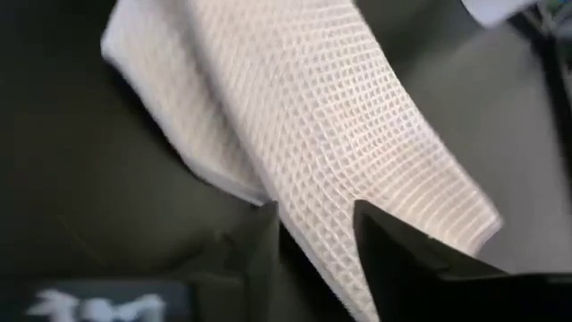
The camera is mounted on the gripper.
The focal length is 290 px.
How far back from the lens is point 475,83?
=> 13 in
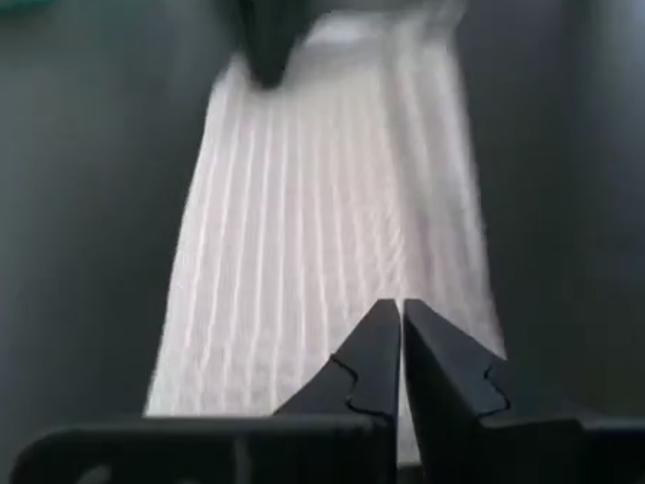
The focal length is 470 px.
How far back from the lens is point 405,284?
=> 6 in
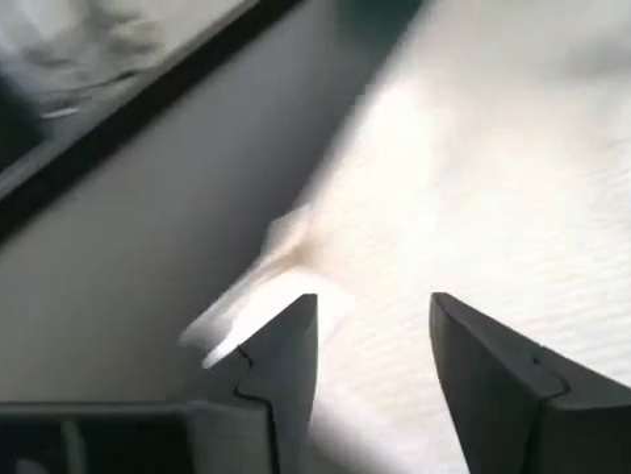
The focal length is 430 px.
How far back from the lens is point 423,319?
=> 7 in
